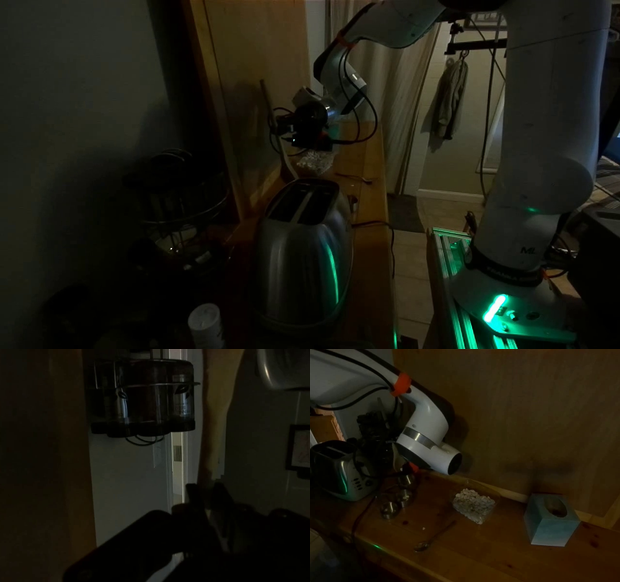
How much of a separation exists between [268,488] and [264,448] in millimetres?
402

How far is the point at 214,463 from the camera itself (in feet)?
0.476

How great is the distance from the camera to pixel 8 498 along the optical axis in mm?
151

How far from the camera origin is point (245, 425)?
7.036 ft

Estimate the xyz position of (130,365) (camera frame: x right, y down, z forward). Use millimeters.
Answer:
(-28, -115, 275)

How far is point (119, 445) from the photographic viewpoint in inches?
17.03

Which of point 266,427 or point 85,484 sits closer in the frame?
point 85,484

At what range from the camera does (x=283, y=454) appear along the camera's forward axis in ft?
6.824

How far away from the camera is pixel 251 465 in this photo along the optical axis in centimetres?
223.8

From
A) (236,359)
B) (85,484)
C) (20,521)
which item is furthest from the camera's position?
(85,484)

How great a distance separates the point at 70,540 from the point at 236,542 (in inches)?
5.98

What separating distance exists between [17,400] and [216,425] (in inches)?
4.69

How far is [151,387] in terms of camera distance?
27.7cm

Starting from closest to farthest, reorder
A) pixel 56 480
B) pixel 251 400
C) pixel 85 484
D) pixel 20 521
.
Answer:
pixel 20 521 < pixel 56 480 < pixel 85 484 < pixel 251 400

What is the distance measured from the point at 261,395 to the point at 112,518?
198.8 centimetres

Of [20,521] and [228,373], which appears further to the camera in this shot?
[20,521]

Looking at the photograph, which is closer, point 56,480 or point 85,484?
point 56,480

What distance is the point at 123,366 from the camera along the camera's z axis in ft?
0.904

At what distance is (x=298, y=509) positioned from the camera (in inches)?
85.44

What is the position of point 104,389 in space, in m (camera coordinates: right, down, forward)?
(-0.059, -0.090, 0.283)

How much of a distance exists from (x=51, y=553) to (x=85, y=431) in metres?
0.103

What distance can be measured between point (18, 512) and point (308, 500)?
2.470 meters

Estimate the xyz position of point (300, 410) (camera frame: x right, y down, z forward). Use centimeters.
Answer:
(119.6, -45.1, 191.5)
